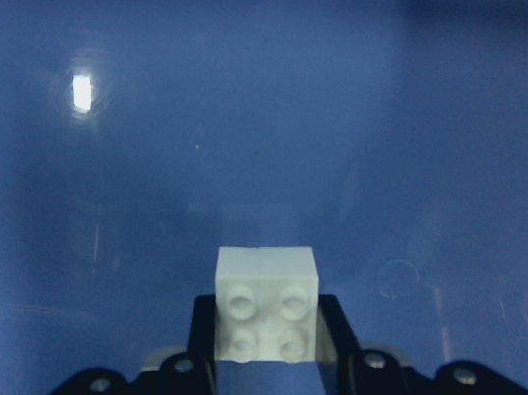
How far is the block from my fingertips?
2.2 cm.
